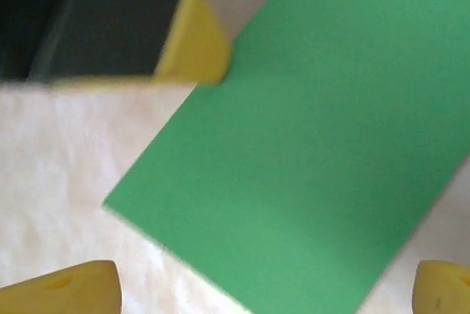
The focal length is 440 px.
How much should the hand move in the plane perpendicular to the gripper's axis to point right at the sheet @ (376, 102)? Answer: 4.3 centimetres right, 0.4 centimetres up.
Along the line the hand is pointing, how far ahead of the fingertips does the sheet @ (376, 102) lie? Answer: 8.6 centimetres.
